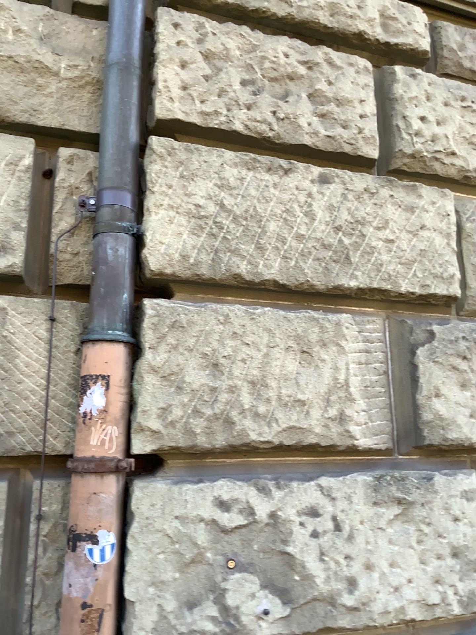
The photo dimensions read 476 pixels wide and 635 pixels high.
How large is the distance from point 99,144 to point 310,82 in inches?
31.1

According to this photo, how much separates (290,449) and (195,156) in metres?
0.95

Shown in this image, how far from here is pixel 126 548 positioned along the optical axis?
1386 mm

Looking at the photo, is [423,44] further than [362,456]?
Yes

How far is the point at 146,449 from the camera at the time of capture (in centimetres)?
144

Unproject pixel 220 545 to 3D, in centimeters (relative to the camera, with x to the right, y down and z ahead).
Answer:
(-4, 64, 143)

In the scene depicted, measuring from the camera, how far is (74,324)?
1.54m

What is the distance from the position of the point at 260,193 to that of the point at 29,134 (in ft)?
2.53

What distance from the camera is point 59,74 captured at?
1.72 meters

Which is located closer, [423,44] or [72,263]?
[72,263]

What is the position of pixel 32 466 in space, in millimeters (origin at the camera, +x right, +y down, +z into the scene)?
(-579, 440, 1485)

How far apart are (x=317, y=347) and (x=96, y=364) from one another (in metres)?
0.67

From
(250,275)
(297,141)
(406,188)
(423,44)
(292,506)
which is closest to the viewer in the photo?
(292,506)

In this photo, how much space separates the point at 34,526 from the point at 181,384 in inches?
21.2

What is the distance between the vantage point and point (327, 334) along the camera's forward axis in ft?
5.46

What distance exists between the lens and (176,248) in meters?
1.57

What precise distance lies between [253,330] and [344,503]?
1.92 ft

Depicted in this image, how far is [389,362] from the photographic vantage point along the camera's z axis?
1844 millimetres

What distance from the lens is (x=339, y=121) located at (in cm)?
189

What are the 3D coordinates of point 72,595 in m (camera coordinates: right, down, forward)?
(-0.40, 0.70, 1.28)

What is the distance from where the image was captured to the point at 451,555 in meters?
1.63

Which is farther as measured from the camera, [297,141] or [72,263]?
[297,141]

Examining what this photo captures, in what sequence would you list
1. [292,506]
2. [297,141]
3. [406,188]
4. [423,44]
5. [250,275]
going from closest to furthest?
[292,506]
[250,275]
[297,141]
[406,188]
[423,44]
